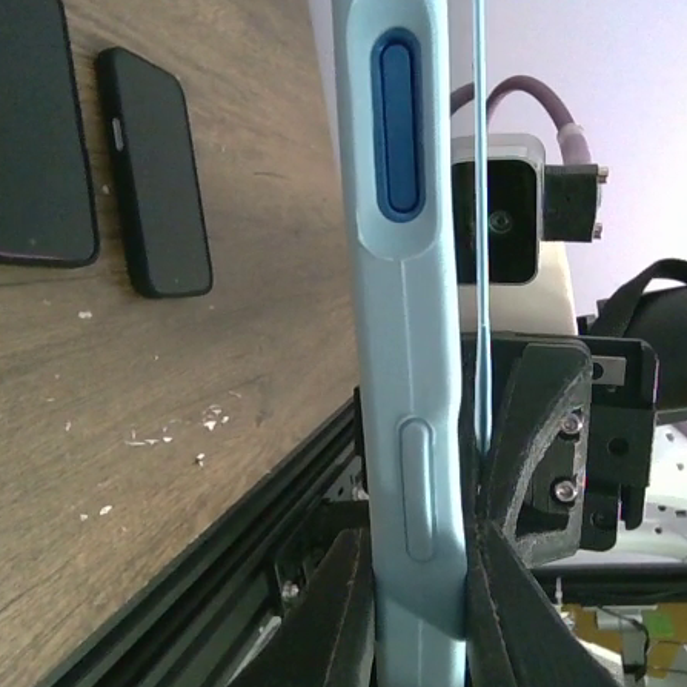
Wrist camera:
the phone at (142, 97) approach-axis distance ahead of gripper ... 33 centimetres.
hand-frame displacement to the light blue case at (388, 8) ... Left: 0 centimetres, up: 8 centimetres, forward: 0 centimetres.
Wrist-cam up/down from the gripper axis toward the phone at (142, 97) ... Up.
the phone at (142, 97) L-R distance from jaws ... Left: 17 centimetres.
